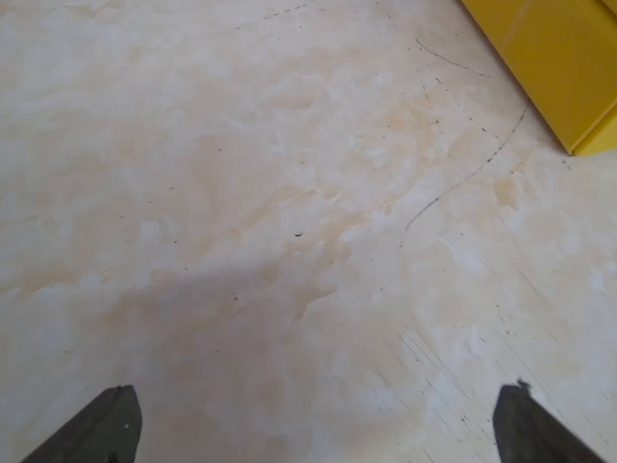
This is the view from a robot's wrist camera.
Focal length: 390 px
Please estimate how far the pulled-out yellow drawer located at (611,98) lies ahead of the gripper tips along its pointing axis. Tell me briefly.
=> 14.9 cm.
From the wrist camera view, is the pulled-out yellow drawer located at (611,98) on the gripper's left side? Write 1 for yes and 0 for no.
=> 0
